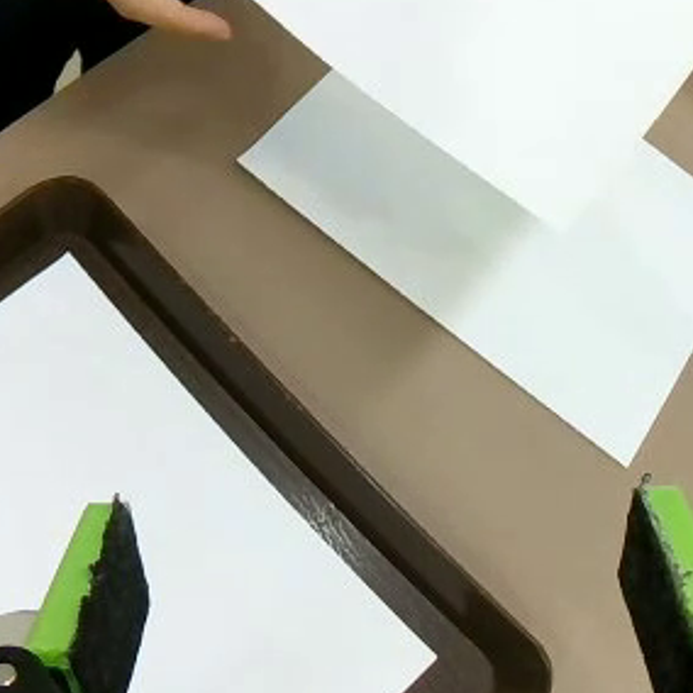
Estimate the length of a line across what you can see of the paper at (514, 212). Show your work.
Actual size ~ 28.9 cm
Edges: (338, 76), (692, 349)
Size in the image = sqrt((692 - 338)**2 + (349 - 76)**2) = 447 px
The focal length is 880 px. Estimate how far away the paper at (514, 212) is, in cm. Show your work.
Distance from the camera = focal length * actual size / size in the image = 880 * 28.9 / 447 = 56.9 cm
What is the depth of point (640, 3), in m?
0.392
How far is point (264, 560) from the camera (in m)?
0.433
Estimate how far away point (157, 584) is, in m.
0.416
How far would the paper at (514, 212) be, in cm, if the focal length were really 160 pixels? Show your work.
Distance from the camera = focal length * actual size / size in the image = 160 * 28.9 / 447 = 10.3 cm
